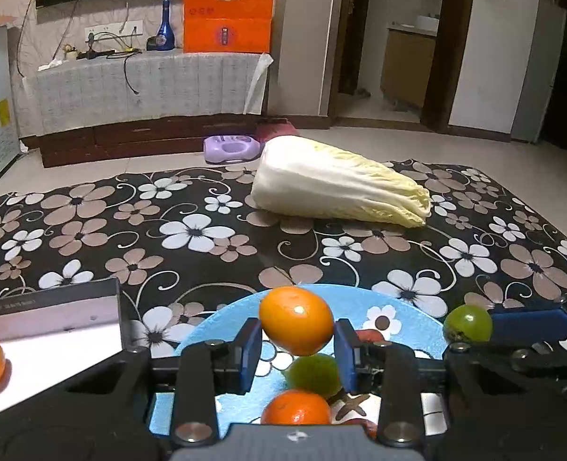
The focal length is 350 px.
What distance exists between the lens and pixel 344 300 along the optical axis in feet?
0.826

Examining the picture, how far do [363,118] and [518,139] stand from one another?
5.543 ft

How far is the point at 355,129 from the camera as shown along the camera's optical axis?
7.598 ft

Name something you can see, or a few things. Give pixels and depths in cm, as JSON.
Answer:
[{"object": "white floor", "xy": [64, 333], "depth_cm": 23.1}, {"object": "large napa cabbage", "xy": [337, 185], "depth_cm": 36.0}, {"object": "flowered black cloth", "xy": [111, 232], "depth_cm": 35.3}, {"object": "blue flowered plate", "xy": [398, 315], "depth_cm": 24.2}, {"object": "orange fruit", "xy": [297, 320], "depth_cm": 15.0}, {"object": "purple toy", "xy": [231, 148], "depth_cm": 161.7}]

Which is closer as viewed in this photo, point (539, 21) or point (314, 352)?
point (314, 352)

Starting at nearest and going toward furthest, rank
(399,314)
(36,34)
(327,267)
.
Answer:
1. (399,314)
2. (327,267)
3. (36,34)

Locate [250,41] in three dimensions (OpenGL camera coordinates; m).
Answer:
(-0.161, 0.886, -1.477)

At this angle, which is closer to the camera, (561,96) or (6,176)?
(6,176)

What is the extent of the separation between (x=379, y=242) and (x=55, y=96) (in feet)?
5.532

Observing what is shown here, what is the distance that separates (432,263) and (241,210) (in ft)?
0.729

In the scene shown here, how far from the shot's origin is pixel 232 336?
0.227m

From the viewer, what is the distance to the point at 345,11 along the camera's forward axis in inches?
71.93

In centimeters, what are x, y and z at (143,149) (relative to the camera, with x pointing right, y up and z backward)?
(-70.6, 40.9, -164.2)

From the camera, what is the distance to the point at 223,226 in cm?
37.9

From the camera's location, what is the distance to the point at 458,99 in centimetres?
235.7

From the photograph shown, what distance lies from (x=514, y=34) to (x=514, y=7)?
24.3cm

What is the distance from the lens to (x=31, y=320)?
0.216 m

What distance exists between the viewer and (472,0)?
1.874m
